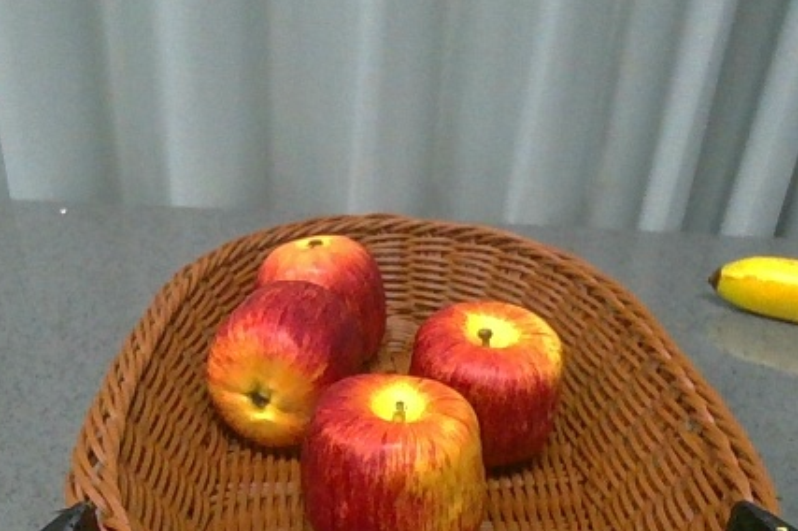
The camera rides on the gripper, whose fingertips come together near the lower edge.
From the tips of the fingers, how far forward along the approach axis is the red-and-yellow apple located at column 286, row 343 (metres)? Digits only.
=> 0.193
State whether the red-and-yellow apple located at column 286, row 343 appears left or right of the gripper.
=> left
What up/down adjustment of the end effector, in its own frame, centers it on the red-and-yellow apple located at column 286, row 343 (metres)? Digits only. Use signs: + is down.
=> 0.079
